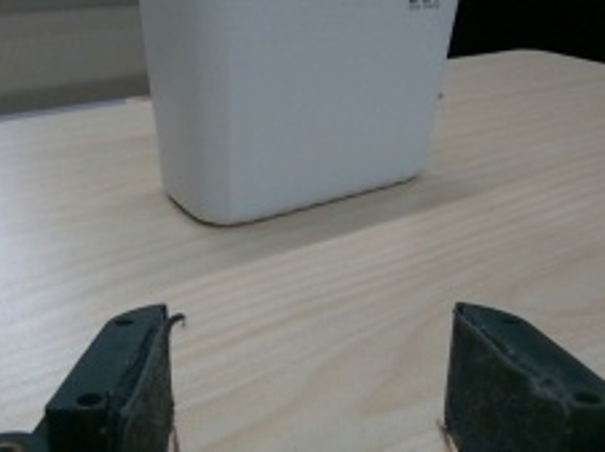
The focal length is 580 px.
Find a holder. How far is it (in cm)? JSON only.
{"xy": [293, 89], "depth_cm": 24.9}
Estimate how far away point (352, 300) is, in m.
0.228
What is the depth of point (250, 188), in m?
0.266
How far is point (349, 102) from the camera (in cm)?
26.8
